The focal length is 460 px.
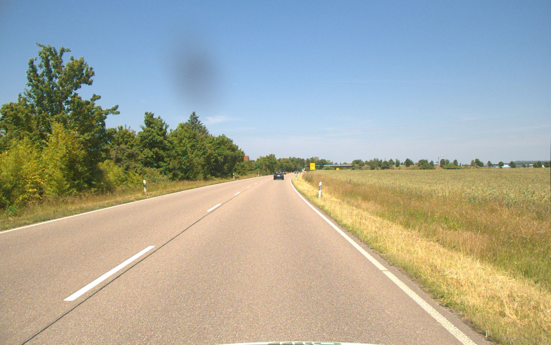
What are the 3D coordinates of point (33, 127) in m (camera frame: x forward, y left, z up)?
(25.68, 13.66, 2.22)

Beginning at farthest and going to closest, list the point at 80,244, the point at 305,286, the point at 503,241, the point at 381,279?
the point at 503,241, the point at 80,244, the point at 381,279, the point at 305,286

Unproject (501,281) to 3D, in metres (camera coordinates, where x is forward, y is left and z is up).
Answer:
(6.88, -3.29, -1.58)

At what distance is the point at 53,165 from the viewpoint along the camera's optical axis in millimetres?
22841

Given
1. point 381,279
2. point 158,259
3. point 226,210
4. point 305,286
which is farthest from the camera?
point 226,210

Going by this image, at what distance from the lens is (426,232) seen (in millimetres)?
12648

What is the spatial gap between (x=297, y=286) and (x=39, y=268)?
4106 mm

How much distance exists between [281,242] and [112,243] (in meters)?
3.51

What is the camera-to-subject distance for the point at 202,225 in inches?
508

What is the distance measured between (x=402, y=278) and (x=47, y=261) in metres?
5.66

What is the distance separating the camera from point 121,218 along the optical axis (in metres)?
14.3

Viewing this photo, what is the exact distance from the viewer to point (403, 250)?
8.76 metres

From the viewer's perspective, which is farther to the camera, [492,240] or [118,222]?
[118,222]

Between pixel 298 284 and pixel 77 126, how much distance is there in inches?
900

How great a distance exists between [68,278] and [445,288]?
5118 millimetres

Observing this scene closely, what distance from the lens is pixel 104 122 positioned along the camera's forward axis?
2920 centimetres

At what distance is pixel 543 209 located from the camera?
44.9 feet

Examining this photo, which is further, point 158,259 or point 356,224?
point 356,224

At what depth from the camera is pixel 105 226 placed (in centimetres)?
1226

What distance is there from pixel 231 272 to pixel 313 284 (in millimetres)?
1431

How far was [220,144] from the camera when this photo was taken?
7784 cm

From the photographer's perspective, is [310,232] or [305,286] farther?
[310,232]

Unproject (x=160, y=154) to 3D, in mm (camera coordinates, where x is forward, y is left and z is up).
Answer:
(45843, 11857, 1400)
